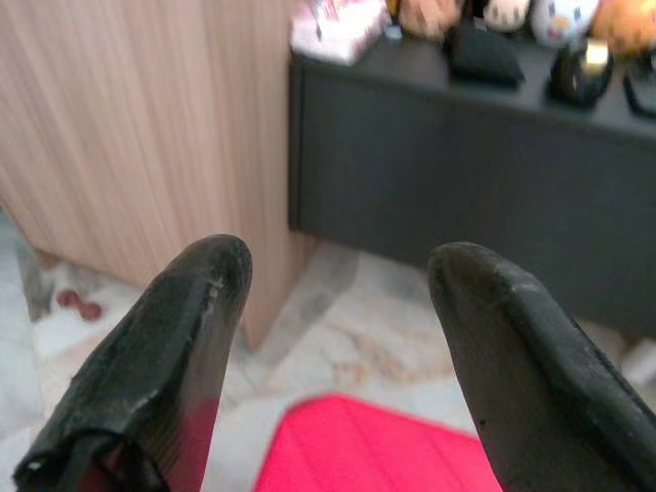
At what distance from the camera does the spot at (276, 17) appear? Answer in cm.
53.8 centimeters.
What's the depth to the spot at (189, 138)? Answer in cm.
54.1 centimeters.
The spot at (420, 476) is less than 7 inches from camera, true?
No.
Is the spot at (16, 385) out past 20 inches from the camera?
Yes.
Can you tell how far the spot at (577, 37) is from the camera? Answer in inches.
28.8 inches.
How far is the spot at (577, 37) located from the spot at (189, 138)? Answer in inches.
27.3 inches.
